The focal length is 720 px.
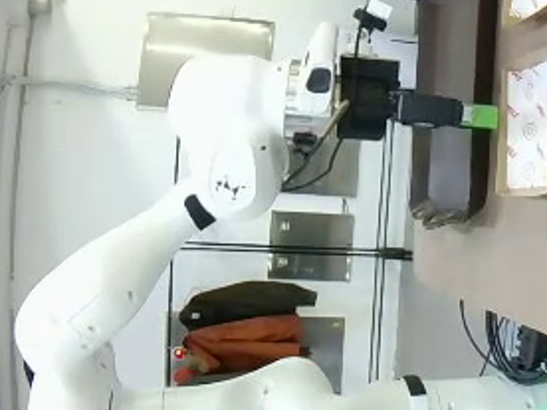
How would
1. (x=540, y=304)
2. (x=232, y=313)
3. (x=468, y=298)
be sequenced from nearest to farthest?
(x=540, y=304), (x=468, y=298), (x=232, y=313)

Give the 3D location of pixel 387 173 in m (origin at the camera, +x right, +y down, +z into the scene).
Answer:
(0.696, -0.198, 4.394)

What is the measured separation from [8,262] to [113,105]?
3.659ft

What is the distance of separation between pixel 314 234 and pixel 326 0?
4.834 feet

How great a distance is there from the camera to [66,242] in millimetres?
4248

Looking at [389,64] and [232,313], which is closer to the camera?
[389,64]

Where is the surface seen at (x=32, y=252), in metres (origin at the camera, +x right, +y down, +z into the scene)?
(-1.476, 0.265, 4.231)

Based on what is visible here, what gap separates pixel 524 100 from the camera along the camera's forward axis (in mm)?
735

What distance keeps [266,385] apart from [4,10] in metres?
3.51

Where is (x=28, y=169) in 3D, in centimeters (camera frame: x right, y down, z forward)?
(-150.6, -23.1, 425.5)

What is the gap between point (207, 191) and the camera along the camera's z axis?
0.77 meters

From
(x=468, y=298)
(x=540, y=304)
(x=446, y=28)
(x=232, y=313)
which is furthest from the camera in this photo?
(x=232, y=313)

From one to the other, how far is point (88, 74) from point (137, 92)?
33.6 cm

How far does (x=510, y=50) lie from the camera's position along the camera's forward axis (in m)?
0.81

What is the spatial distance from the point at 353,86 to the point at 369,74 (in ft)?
0.07

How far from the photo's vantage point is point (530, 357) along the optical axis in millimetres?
953

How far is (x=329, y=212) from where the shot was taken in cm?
437.4

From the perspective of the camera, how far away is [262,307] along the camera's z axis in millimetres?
4115

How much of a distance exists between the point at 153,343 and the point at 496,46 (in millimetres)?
3647

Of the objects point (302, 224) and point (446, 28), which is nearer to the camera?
point (446, 28)

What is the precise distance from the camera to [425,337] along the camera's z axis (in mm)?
3811

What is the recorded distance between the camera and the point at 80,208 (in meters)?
4.27

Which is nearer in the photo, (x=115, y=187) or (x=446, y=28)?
(x=446, y=28)
